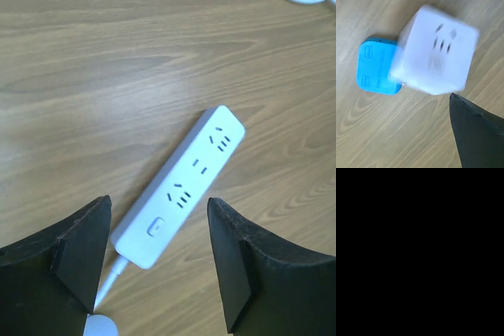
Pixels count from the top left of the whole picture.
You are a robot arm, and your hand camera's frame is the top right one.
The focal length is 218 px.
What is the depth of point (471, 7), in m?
0.24
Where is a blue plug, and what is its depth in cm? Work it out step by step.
Location: (374, 73)
Edge pixels: (377, 92), (382, 38)
Apparent span = sqrt((382 - 377)^2 + (92 - 38)^2) = 54 px
Actual span: about 6.9 cm
Depth = focal length * actual span / apparent span = 218 * 6.9 / 54 = 27.9 cm
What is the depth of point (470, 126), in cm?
10.8
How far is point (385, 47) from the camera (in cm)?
24.9
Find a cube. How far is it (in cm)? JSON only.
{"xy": [435, 51], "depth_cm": 18.6}
